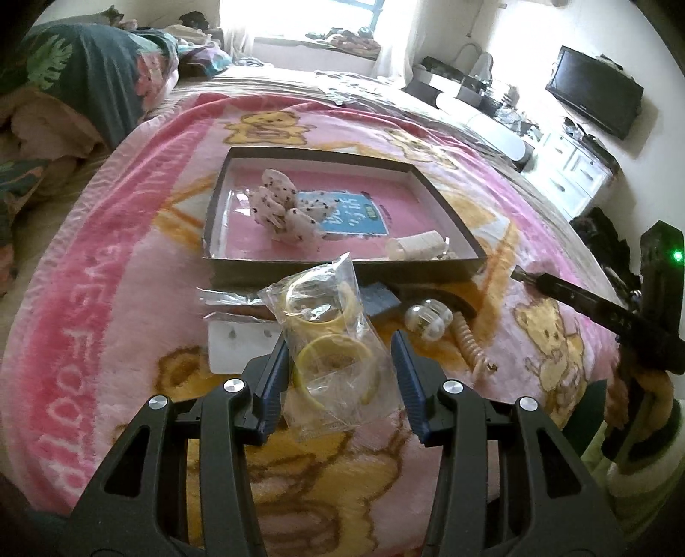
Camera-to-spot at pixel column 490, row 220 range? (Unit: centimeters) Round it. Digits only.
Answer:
44
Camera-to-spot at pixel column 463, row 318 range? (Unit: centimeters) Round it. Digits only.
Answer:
24
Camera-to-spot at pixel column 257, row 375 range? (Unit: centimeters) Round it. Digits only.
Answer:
8
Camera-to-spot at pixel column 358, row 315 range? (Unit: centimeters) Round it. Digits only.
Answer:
12
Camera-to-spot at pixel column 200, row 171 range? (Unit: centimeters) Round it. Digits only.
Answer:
33
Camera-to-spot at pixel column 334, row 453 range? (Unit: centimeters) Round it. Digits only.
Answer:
15
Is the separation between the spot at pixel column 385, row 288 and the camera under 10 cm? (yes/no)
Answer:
no
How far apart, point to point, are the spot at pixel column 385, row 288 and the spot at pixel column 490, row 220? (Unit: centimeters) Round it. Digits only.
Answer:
35
